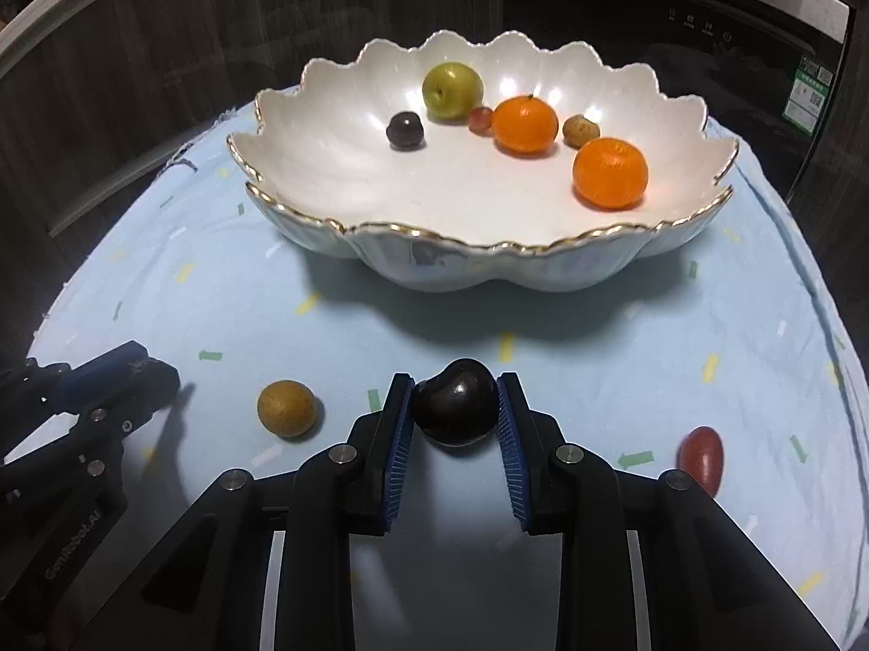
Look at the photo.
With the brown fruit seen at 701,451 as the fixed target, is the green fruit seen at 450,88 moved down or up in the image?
down
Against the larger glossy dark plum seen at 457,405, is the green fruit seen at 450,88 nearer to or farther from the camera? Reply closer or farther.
farther
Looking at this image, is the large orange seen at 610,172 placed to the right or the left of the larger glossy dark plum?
right
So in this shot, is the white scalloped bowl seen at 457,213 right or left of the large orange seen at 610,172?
left
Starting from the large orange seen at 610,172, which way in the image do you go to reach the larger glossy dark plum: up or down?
down
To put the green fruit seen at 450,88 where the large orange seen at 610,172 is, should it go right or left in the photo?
right
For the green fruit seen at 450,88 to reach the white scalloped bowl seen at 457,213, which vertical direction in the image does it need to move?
down
